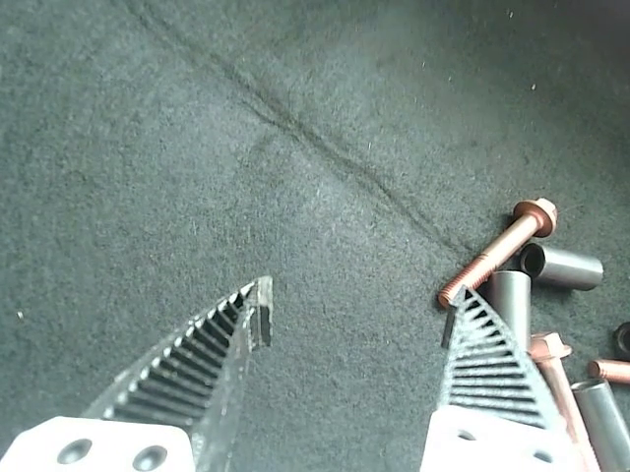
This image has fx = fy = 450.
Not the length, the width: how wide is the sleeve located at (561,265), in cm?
1.6 cm
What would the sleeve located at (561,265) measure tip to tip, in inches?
1.5 in
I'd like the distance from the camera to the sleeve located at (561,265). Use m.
0.192 m
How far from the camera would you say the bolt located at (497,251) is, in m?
0.190 m
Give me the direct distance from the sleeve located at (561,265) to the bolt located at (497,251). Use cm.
2.9 cm
